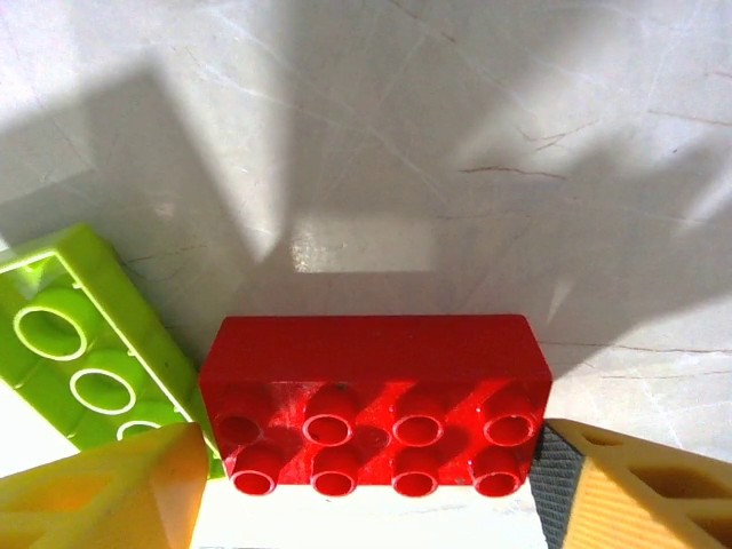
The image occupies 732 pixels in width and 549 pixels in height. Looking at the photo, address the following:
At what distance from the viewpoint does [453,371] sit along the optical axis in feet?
0.265

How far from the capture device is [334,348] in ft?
0.285

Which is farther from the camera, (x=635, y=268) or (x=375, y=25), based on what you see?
(x=635, y=268)

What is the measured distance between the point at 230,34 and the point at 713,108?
0.254 feet

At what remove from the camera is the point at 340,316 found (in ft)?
0.312

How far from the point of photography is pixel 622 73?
0.228ft

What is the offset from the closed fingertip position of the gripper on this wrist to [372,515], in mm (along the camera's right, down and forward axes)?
(2, 38, 43)

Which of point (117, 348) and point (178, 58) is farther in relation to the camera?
point (117, 348)

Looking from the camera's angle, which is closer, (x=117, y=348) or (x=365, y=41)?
(x=365, y=41)

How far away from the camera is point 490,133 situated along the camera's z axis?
7.5cm

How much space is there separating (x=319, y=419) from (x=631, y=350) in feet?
0.231

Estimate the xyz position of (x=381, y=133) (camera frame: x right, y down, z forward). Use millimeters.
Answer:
(3, -24, 75)

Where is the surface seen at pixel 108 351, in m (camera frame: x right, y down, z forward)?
(-0.052, 0.015, 0.091)

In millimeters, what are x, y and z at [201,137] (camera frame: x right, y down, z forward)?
(-27, -24, 76)

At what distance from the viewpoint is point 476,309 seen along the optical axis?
9.4cm

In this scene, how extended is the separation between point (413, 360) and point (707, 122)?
6.3 cm

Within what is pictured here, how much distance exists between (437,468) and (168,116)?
3.26 inches

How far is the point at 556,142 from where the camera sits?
0.075m

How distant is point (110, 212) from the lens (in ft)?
0.275

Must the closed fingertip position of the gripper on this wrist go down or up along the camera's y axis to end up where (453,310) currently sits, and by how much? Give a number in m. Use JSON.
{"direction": "up", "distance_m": 0.028}

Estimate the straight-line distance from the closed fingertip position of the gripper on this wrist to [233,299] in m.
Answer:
0.041

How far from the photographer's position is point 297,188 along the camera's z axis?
0.265 ft

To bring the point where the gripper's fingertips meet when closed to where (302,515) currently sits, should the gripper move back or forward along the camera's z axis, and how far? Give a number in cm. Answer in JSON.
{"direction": "forward", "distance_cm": 4.4}

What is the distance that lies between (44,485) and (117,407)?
28 millimetres

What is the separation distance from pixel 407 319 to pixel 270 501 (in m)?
0.079

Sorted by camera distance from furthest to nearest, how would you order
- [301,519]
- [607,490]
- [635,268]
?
[301,519] → [635,268] → [607,490]

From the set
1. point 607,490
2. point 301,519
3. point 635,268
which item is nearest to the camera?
point 607,490
